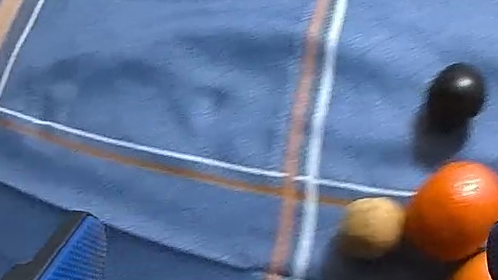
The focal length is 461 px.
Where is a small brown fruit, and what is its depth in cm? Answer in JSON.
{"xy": [371, 227], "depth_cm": 15.9}
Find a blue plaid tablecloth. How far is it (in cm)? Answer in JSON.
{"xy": [172, 17], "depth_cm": 24.0}
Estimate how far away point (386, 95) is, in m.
0.201
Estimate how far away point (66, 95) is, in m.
0.232
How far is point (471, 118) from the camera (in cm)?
18.9
